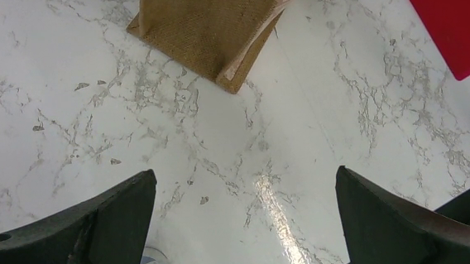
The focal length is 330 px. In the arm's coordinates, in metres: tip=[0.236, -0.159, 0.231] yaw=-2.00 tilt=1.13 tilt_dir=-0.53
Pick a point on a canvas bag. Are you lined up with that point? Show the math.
Canvas bag: at (202, 4)
Spot straight below the gripper: (205, 200)
Gap right in the image ≈ -0.014 m
Gap up in the image ≈ 0.185 m
Image right, in the arm's axes = (cos(yaw), sin(yaw)) = (cos(-2.00), sin(-2.00)) = (-0.416, -0.909)
Image up, in the arm's axes = (-sin(yaw), cos(yaw)) = (0.909, -0.416)
Move = gap right · image right + gap up · image up = -0.014 · (-0.416, -0.909) + 0.185 · (0.909, -0.416) = (0.174, -0.064) m
Goal = tip + move = (0.236, -0.159) + (0.174, -0.064) = (0.410, -0.223) m
Length of the move = √(0.174² + (-0.064)²) = 0.185 m
Lined up (within 0.02 m)? 0.185 ≥ 0.02, so no
